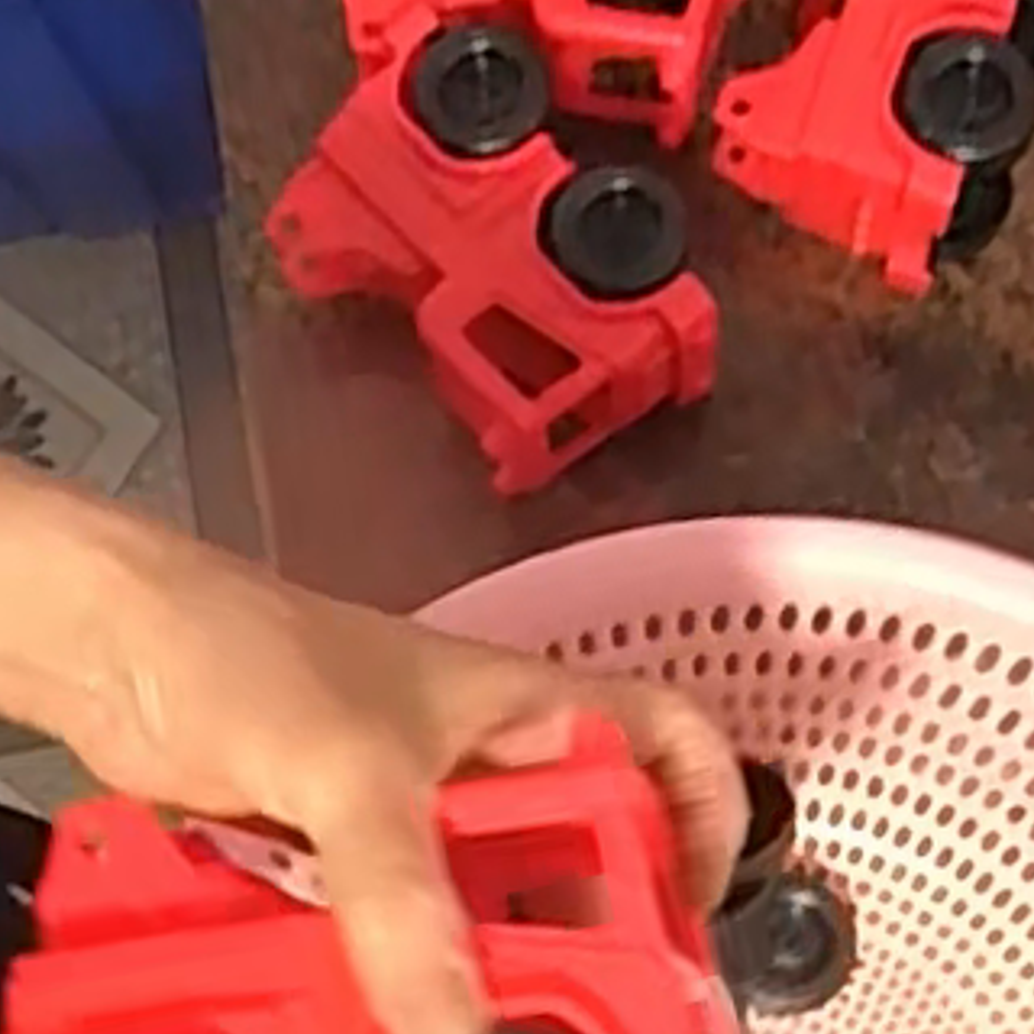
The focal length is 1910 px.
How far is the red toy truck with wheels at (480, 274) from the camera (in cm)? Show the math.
Opposite edges: (360, 77), (673, 409)
True size ≈ 16.0 cm
Apparent size = sqrt((673 - 360)^2 + (409 - 77)^2) = 456 px
Distance = focal length * true size / apparent size = 1910 * 16.0 / 456 = 67.0 cm
